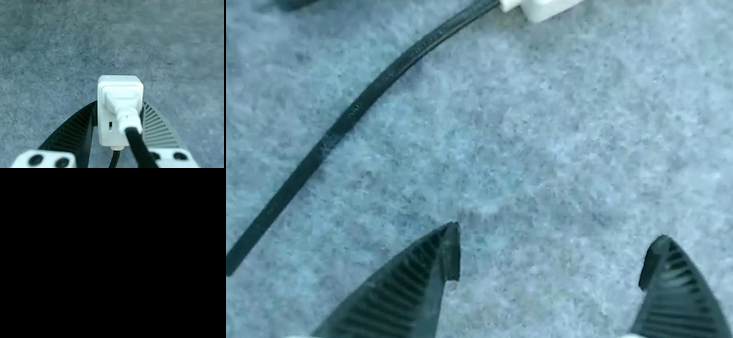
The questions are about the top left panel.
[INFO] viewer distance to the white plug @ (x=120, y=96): 112 mm
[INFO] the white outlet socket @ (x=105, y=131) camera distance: 121 mm
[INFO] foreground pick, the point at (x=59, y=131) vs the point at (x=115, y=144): the point at (x=59, y=131)
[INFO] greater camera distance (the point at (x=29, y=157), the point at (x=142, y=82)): the point at (x=142, y=82)
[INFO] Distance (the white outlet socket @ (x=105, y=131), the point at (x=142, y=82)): 67 mm
